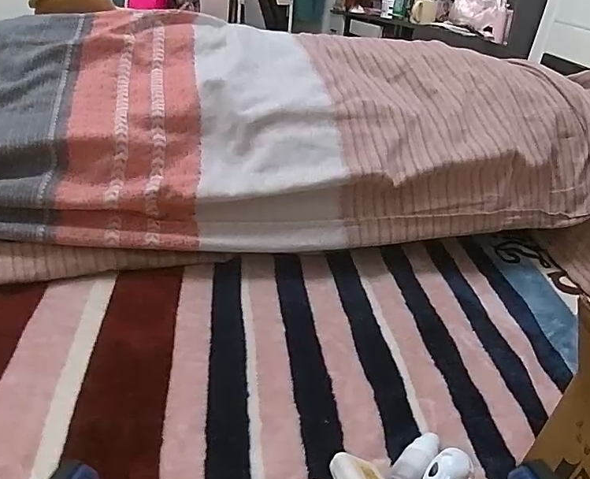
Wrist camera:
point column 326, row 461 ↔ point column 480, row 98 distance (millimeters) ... 506
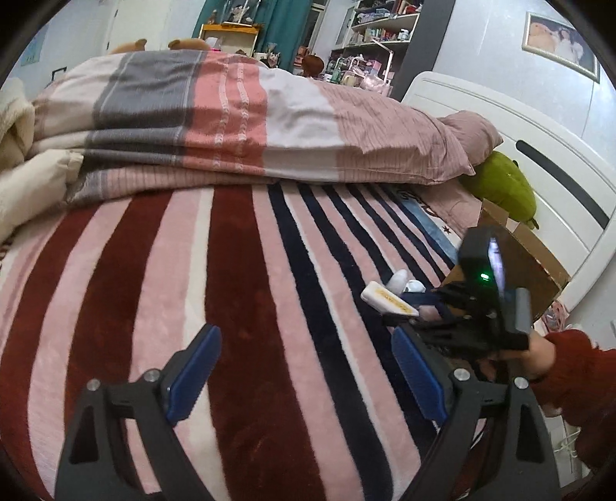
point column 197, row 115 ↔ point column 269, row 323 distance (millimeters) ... 380
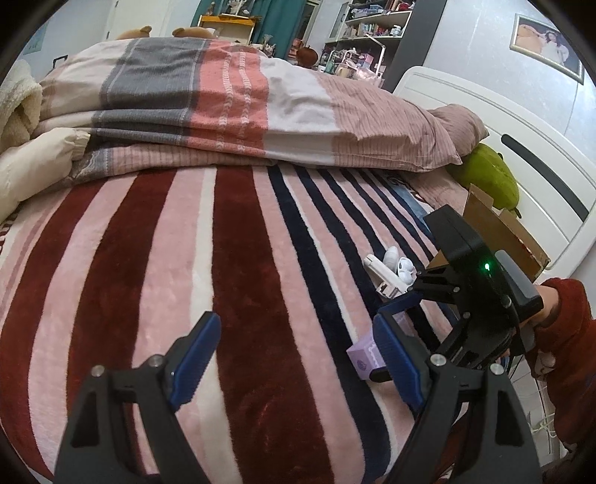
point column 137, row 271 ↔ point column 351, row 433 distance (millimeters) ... 267
